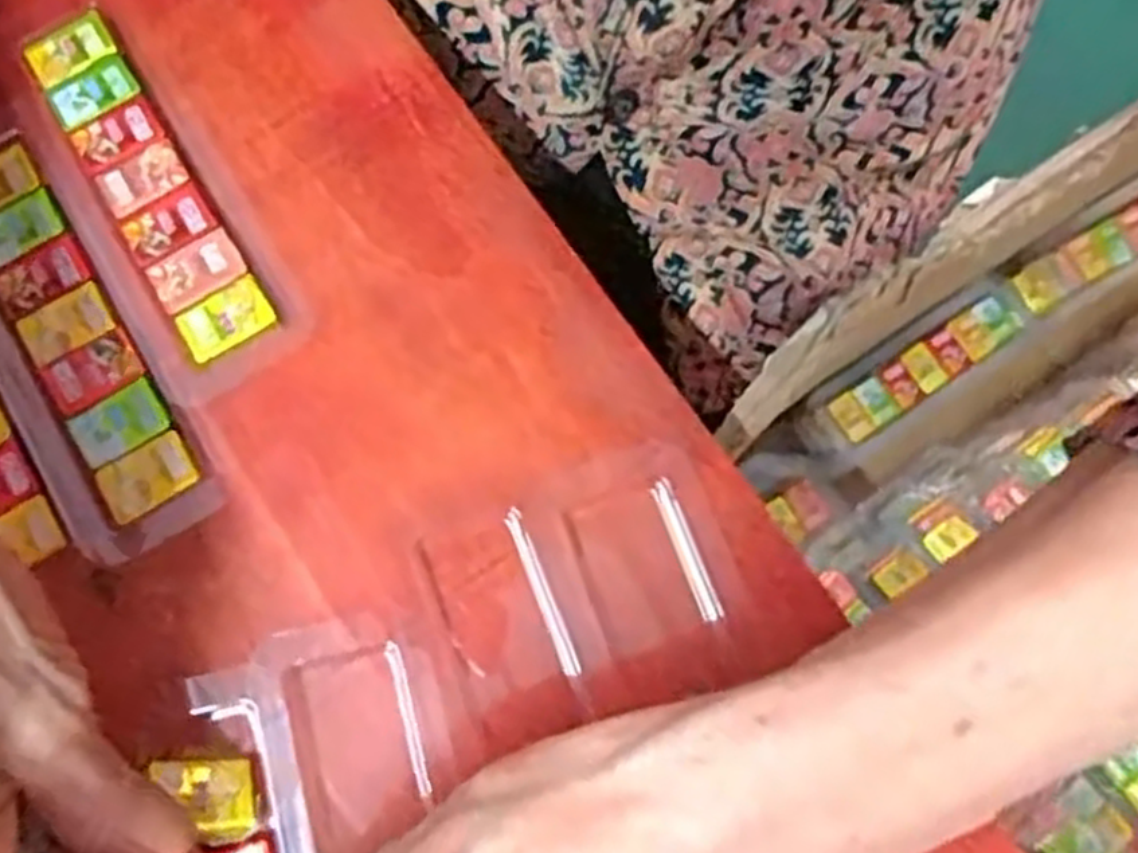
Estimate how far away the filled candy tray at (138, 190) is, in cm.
29.4
